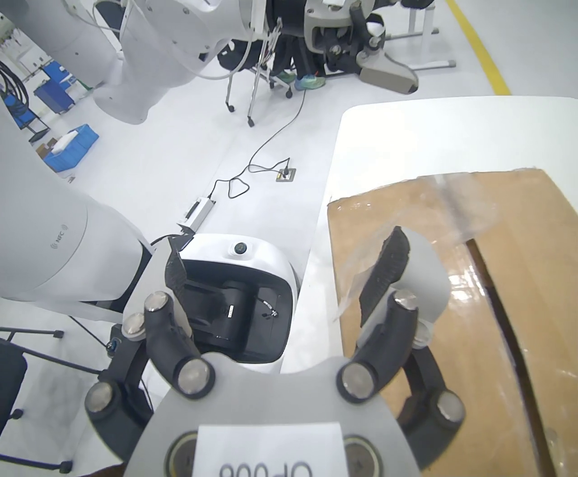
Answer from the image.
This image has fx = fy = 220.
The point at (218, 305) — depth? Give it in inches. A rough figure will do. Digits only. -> 32
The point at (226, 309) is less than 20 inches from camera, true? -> No
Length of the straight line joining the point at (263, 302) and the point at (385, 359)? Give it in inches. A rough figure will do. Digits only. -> 30
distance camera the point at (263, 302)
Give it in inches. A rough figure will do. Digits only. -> 31
